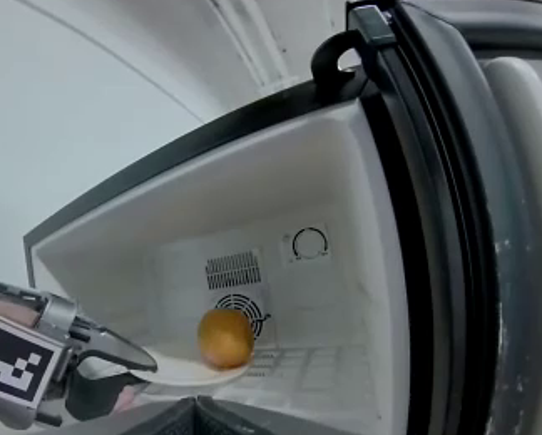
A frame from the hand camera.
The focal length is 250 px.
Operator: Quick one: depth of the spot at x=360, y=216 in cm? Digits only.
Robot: 14.7
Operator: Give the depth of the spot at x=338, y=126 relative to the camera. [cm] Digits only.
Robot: 14.3
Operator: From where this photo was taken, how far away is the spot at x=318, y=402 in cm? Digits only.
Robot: 16.6
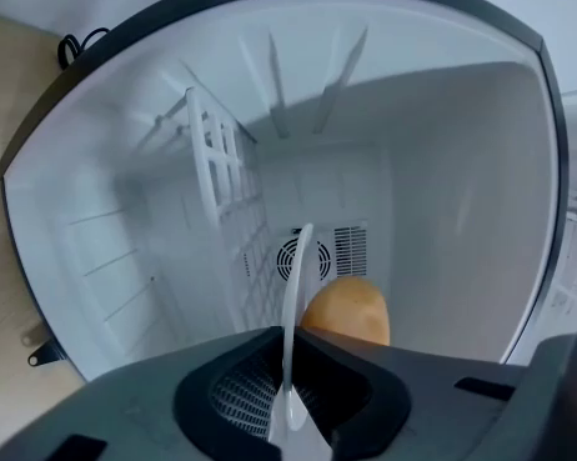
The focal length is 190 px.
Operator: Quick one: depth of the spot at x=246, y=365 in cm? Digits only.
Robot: 6.7
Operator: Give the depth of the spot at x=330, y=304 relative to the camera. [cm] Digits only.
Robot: 11.7
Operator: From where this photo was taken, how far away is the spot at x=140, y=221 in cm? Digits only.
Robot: 23.9
